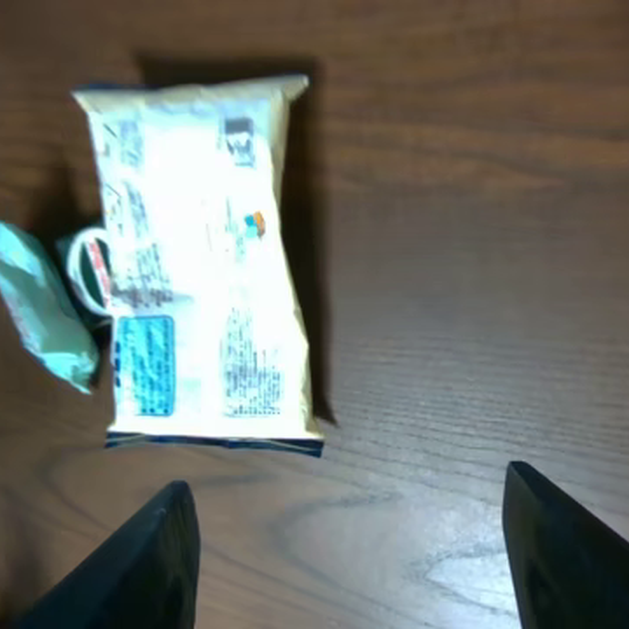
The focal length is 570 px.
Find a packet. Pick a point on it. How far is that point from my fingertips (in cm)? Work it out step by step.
Where the fingertips would meet: at (334, 520), depth ~ 9.5 cm
Packet: at (210, 355), depth ~ 32.6 cm
Forward = object depth - fingertip depth = 32.6 - 9.5 = 23.1 cm
Right of the fingertips ~ -7.1 cm
Down from the fingertips ~ -1.0 cm
Total distance = sqrt(forward**2 + right**2 + down**2) = sqrt(23.1**2 + (-7.1)**2 + (-1.0)**2) = 24.2 cm
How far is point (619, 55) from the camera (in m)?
0.257
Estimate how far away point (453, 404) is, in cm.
31.2
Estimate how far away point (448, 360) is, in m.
0.309
